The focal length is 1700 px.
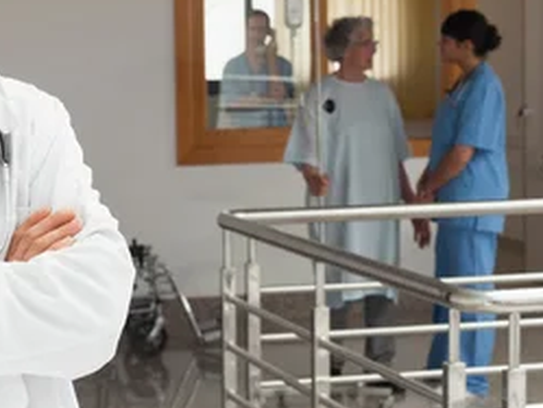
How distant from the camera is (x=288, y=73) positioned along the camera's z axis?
29.0 feet

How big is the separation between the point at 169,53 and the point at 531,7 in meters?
3.20

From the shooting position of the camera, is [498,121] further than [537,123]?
No

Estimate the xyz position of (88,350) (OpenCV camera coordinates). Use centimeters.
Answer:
(-21, 17, 195)

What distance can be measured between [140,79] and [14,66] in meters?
0.67

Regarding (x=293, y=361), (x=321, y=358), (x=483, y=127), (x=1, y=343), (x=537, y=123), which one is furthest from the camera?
(x=537, y=123)

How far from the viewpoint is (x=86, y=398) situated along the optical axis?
714 cm

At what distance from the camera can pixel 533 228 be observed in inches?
426

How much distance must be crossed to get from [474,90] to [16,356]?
485cm

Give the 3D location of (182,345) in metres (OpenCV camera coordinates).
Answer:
(-0.45, 0.71, 8.48)

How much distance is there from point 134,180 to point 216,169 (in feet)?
1.49

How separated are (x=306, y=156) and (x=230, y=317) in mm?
2520

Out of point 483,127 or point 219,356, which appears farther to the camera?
point 219,356

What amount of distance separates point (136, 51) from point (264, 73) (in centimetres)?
69

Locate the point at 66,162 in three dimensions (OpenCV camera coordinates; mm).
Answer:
(-251, -51, 2069)

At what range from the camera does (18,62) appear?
28.8 ft

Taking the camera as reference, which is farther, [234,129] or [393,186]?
[234,129]

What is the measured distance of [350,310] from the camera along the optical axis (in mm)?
8110

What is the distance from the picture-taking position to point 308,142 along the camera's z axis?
23.3 feet

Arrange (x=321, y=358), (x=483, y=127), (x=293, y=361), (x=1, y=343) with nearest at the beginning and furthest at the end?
(x=1, y=343) → (x=321, y=358) → (x=483, y=127) → (x=293, y=361)

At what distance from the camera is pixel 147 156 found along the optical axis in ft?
29.5

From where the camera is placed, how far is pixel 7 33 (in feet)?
28.7

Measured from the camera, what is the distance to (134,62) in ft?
29.4
